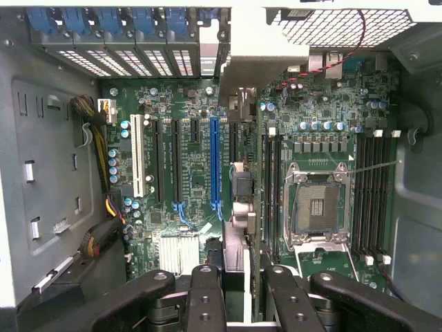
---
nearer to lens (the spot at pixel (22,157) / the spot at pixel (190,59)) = spot at pixel (22,157)
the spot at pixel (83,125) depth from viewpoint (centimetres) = 23.9
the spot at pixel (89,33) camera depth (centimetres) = 17.2
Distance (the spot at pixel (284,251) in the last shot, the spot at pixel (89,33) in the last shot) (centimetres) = 27.7
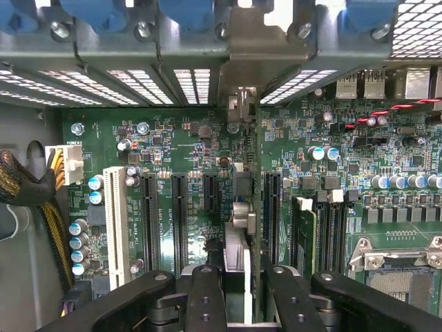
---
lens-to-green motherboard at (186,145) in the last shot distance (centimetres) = 17.9
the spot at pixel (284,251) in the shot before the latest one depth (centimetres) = 31.2
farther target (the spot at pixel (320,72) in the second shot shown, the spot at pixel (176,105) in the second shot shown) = spot at pixel (176,105) in the second shot shown
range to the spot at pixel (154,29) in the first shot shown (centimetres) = 17.1
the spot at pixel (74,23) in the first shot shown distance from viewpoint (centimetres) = 16.4
